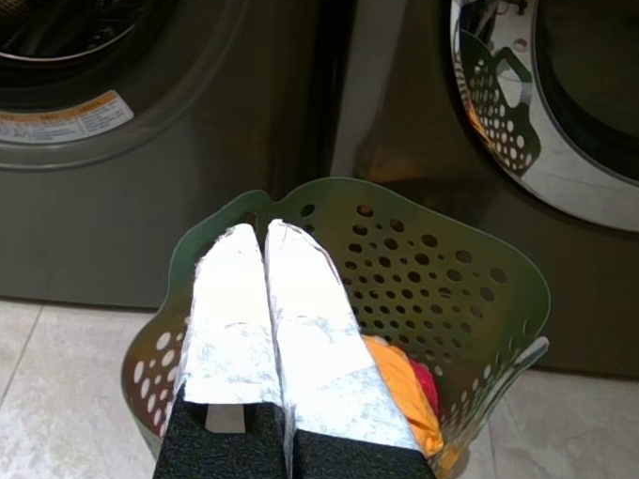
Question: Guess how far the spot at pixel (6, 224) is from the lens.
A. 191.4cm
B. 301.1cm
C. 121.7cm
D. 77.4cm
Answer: D

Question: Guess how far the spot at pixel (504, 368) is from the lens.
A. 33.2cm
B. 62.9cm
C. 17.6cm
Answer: B

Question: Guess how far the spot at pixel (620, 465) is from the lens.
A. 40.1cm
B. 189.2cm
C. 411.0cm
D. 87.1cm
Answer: D

